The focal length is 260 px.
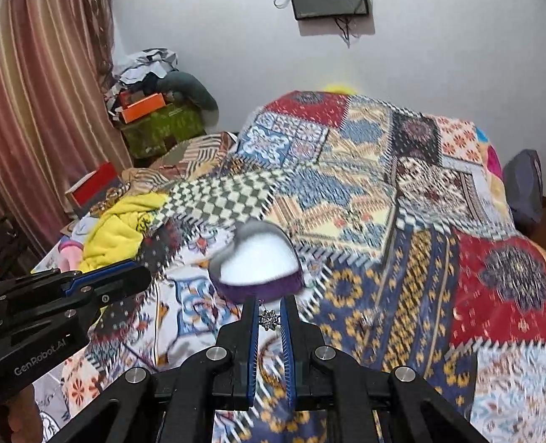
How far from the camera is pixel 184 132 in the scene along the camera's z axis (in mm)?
1643

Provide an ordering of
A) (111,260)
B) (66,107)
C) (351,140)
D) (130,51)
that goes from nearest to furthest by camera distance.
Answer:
(111,260) → (351,140) → (66,107) → (130,51)

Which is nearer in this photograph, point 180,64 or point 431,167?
point 431,167

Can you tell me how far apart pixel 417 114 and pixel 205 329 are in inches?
32.23

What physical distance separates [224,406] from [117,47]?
2.510m

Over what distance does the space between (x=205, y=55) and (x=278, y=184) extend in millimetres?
1570

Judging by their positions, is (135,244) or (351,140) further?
(351,140)

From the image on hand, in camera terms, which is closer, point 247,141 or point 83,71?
point 247,141

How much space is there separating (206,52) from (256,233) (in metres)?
1.657

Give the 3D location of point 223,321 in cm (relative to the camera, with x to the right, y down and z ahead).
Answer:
(-5.1, 10.3, 24.9)

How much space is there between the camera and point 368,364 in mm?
195

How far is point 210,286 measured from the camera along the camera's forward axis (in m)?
0.294

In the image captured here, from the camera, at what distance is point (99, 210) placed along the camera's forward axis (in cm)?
83.0

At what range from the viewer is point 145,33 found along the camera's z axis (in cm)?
142.7

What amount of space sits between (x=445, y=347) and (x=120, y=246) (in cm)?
59.0

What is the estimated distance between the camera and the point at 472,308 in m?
0.196

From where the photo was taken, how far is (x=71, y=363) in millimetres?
261

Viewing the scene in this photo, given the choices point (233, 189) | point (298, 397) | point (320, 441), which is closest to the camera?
point (298, 397)

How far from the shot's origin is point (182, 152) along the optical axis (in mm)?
1170

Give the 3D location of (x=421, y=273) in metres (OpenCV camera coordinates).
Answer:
(0.162, 0.053, 0.244)

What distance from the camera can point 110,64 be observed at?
1.542 metres

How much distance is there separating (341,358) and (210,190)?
431 mm

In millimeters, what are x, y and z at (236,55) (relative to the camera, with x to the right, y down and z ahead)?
(-223, -1060, 1393)
